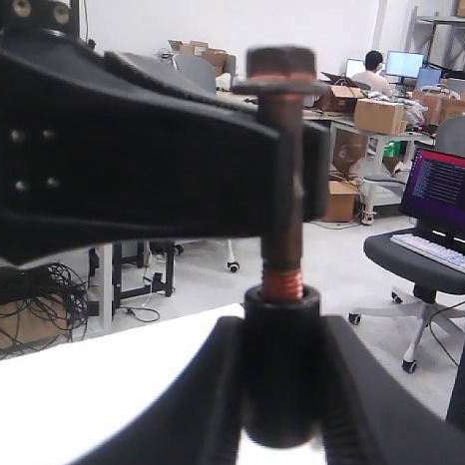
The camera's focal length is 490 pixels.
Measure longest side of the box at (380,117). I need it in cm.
About 31.9cm, I think.
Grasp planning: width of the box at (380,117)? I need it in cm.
It measures about 19.5cm.
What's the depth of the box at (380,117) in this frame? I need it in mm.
It's 3172mm away.
